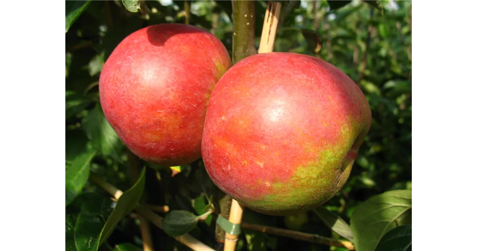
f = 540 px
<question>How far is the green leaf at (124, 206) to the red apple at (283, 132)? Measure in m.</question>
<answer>0.110 m</answer>
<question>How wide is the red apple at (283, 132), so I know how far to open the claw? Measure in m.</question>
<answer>0.077 m</answer>
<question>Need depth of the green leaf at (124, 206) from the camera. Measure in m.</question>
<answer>0.295 m</answer>
